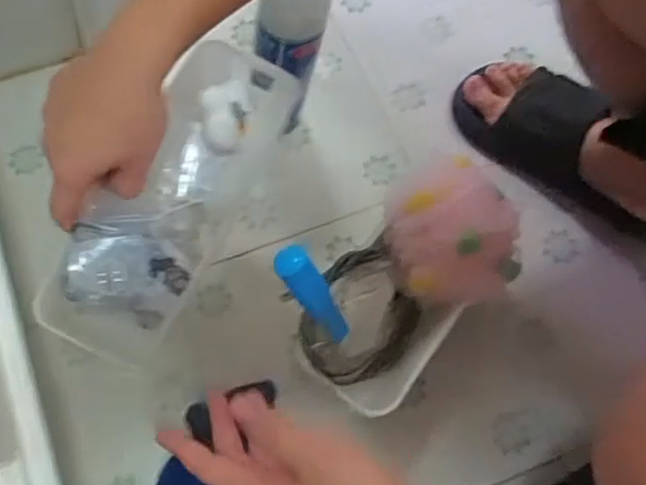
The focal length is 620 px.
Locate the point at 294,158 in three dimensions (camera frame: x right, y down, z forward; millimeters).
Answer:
(-34, -96, 706)

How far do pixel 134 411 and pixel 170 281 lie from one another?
0.213 m

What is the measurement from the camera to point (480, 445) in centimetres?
65.2

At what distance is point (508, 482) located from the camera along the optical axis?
64.3 cm

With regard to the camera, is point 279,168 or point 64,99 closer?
point 64,99

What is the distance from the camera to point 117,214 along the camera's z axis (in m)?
0.425

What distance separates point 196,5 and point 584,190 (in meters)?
0.511

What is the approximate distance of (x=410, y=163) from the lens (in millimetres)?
728

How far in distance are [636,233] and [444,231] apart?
267mm

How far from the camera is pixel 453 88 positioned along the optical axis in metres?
0.755

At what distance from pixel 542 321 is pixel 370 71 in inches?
13.10

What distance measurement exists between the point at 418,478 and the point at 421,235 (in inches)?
9.86

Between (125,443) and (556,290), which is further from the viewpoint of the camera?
(556,290)

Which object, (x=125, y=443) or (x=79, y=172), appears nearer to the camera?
(x=79, y=172)

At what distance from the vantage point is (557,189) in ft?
2.369

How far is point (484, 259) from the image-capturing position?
1.798 ft

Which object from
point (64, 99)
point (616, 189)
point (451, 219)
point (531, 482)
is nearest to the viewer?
point (64, 99)

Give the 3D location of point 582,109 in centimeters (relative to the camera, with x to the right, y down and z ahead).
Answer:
(25.6, -13.6, 67.8)

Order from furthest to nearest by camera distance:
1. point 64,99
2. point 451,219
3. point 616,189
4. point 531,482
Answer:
point 616,189 → point 531,482 → point 451,219 → point 64,99

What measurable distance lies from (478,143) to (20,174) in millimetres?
515

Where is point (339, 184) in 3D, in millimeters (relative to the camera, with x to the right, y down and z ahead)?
(15, -67, 709)

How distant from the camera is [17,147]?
0.656 metres

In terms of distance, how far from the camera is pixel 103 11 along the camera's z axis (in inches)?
23.81
